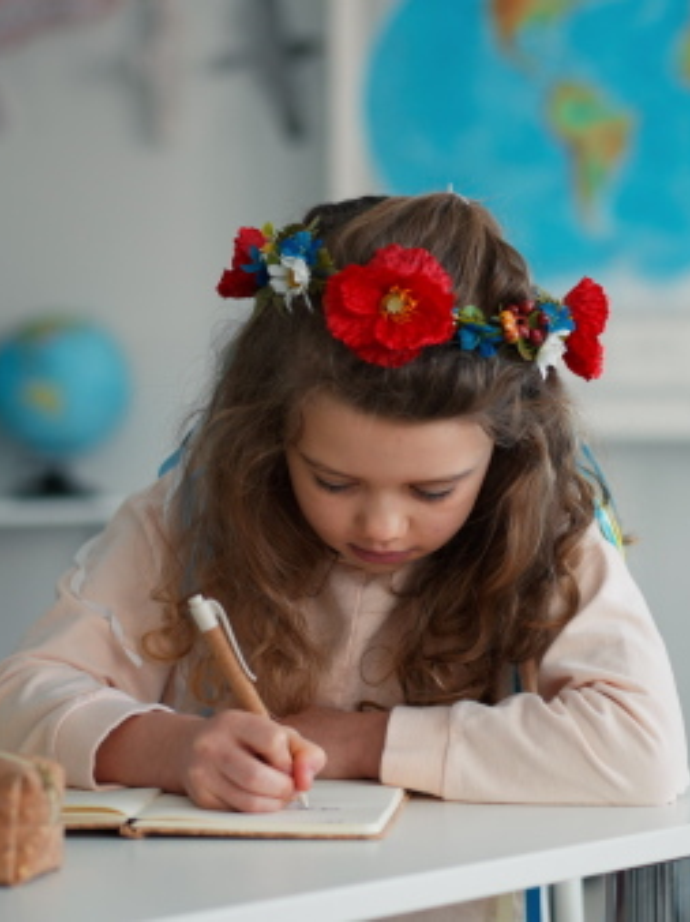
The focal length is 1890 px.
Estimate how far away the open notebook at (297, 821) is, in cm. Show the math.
Opposite edges: (62, 810), (399, 810)
Real size: about 20.2 cm
Size in the image = 399 - 62 = 337 px
Depth = focal length * real size / size in the image = 1890 * 20.2 / 337 = 113.3 cm
